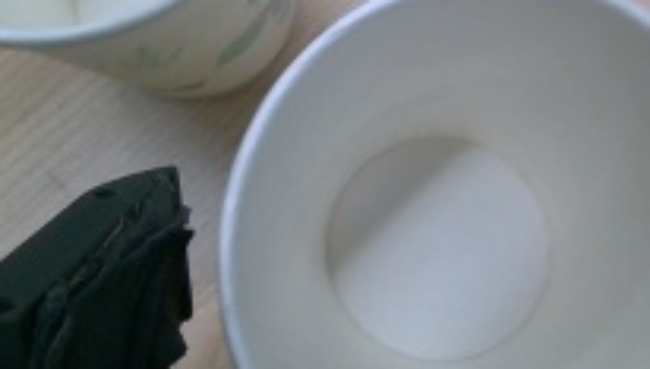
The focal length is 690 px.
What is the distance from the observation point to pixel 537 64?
0.117 meters

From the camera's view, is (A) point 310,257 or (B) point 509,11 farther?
(A) point 310,257

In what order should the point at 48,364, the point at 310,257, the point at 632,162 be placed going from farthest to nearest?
the point at 310,257 → the point at 632,162 → the point at 48,364

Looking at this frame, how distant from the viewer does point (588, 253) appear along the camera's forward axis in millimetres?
139

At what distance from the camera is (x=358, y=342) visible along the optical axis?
0.153 meters

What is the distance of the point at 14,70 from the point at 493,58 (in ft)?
0.389

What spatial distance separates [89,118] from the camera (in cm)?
17.3

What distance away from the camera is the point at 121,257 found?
8.1 cm

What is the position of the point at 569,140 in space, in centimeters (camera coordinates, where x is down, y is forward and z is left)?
(-0.9, 13.4, -5.0)

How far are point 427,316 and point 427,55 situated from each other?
0.072m

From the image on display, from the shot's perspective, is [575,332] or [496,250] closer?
[575,332]

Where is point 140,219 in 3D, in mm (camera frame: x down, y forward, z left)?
(4, 87, 22)

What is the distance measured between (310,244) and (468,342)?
0.151 feet

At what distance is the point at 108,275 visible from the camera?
0.254ft

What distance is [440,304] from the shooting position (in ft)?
0.533

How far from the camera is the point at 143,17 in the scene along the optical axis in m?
0.090

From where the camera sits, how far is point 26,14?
147 millimetres

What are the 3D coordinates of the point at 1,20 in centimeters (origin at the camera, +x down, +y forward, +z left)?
(-3.0, 13.1, 5.8)

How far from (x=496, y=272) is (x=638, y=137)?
0.060 metres

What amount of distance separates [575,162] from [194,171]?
0.089m

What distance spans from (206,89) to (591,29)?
88 millimetres

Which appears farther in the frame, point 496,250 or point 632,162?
point 496,250

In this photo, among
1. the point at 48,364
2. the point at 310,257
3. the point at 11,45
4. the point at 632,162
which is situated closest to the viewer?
the point at 48,364
